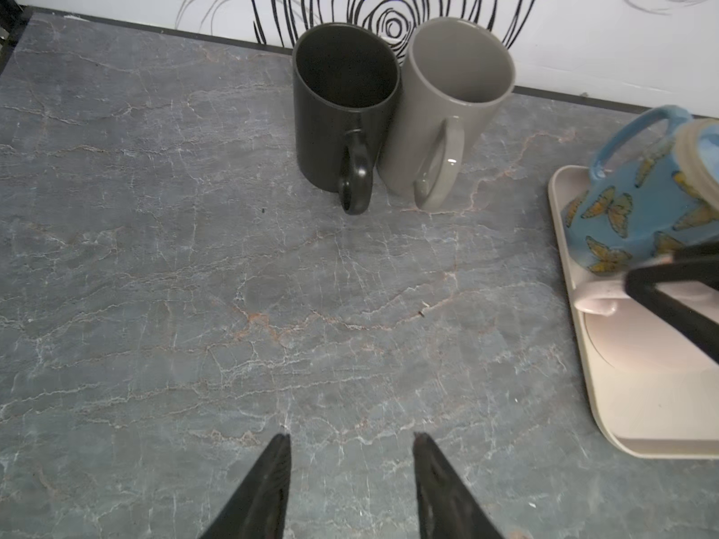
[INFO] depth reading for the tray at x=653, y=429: 271 mm
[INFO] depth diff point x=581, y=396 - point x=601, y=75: -142 mm
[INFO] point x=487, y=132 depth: 359 mm
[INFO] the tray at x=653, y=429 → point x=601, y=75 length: 406 mm
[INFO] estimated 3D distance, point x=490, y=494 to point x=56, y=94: 510 mm
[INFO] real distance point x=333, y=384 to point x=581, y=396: 223 mm
